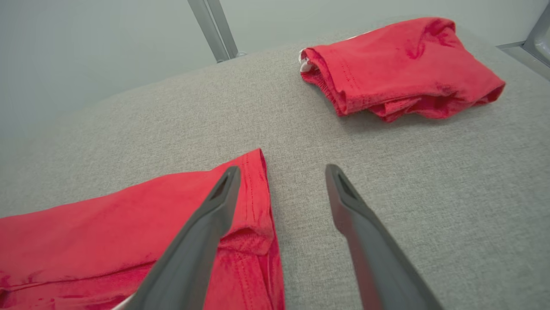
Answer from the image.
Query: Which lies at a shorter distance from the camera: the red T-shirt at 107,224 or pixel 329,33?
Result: the red T-shirt at 107,224
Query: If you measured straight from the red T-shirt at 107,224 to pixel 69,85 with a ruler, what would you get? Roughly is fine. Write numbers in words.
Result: seventy-five centimetres
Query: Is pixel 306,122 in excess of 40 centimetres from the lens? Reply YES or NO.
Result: NO
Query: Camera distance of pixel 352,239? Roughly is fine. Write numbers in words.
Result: eight centimetres
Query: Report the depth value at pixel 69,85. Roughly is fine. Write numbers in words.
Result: sixty-six centimetres
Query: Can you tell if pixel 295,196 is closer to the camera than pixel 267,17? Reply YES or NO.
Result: YES
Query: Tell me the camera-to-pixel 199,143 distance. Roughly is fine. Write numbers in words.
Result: twenty-four centimetres
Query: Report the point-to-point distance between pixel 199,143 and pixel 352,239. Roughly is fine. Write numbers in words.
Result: twenty centimetres
